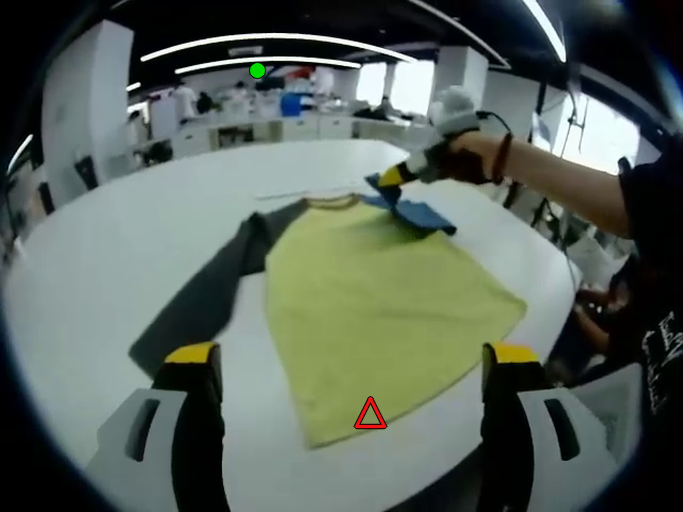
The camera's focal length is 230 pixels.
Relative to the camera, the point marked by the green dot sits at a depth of 4.207 m.
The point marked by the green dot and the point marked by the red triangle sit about 6.775 m from each other.
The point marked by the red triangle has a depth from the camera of 0.175 m.
